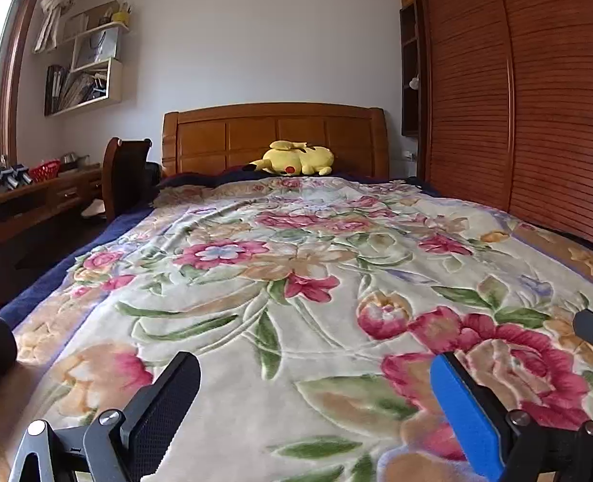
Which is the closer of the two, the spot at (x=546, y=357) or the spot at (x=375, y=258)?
That's the spot at (x=546, y=357).
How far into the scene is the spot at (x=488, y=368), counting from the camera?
Its depth is about 27.6cm.
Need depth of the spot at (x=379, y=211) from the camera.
Somewhere near 105.2cm.
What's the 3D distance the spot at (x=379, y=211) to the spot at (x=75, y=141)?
208.9cm
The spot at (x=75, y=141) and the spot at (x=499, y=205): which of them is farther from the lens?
That's the spot at (x=75, y=141).
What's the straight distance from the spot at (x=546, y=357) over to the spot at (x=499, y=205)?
roughly 101.9cm
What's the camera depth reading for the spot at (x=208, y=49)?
Around 161.4cm.
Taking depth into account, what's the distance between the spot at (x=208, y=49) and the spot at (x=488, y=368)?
Roughly 211.7cm.
